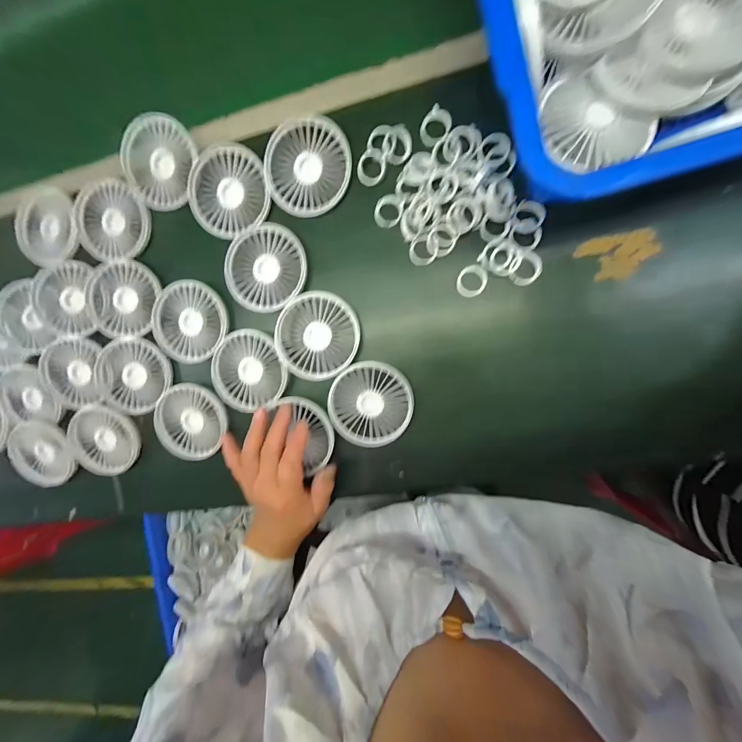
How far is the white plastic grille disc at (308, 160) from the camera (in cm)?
31.3
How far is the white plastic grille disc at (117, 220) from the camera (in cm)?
36.2
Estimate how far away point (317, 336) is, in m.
0.324
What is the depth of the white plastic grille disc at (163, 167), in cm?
33.9
